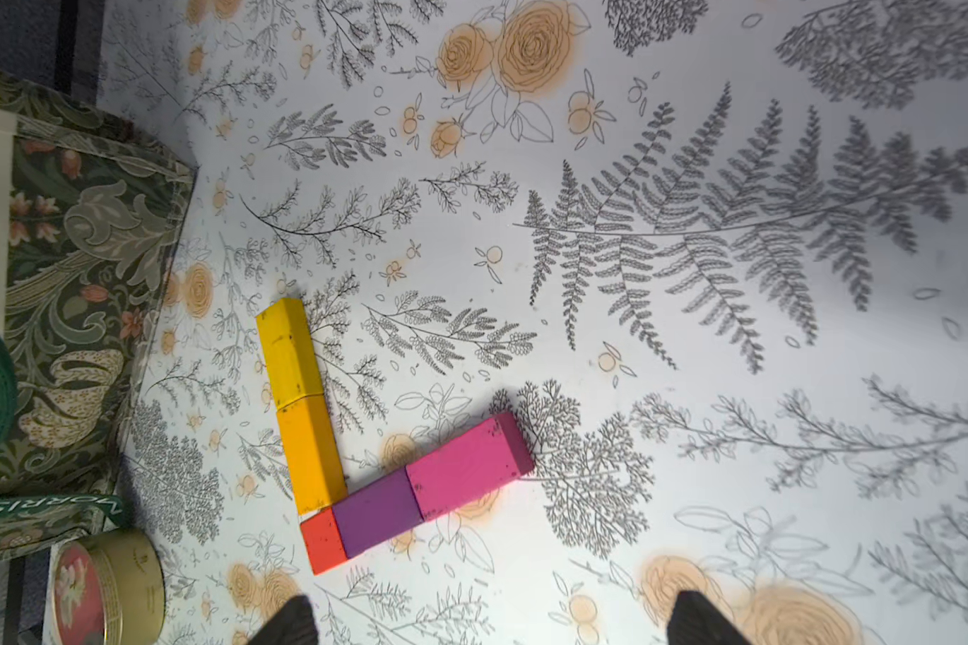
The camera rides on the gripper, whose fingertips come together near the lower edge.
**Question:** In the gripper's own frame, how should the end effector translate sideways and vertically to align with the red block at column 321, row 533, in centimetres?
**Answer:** 9.7 cm to the left; 12.0 cm down

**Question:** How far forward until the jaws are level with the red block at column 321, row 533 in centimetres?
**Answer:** 13.5 cm

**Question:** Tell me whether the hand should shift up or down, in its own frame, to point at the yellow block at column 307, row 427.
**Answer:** down

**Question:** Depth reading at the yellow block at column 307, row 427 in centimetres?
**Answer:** 27.6 cm

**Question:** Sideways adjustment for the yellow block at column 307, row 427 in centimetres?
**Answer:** 10.7 cm to the left

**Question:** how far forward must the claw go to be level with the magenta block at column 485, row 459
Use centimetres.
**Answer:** 11.0 cm

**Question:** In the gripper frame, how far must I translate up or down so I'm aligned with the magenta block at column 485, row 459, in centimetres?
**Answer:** 5.0 cm down

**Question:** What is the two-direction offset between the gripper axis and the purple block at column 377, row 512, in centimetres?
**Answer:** 6.0 cm to the left; 9.5 cm down

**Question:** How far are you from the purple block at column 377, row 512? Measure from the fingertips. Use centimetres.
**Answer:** 16.7 cm

